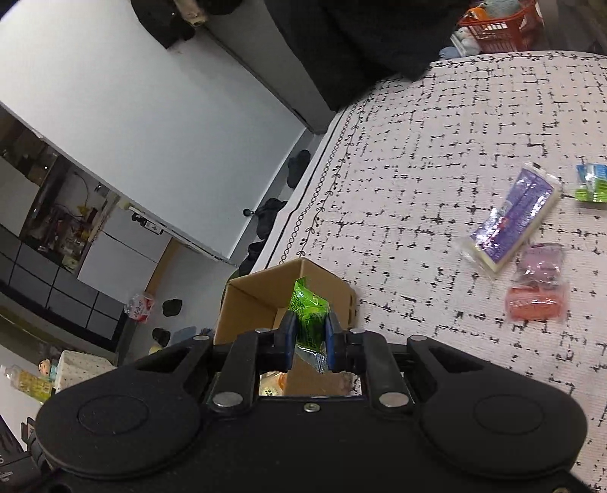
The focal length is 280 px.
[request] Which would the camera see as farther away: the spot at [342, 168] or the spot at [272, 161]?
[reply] the spot at [272, 161]
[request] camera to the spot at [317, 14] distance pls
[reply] 37.8 cm
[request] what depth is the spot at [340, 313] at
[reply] 29.2 cm
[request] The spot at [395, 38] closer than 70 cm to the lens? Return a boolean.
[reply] true
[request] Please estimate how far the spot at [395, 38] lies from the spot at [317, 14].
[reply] 15.0 cm
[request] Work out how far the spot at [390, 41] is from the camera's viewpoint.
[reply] 40.2 cm
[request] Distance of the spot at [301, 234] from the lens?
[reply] 46.0 cm
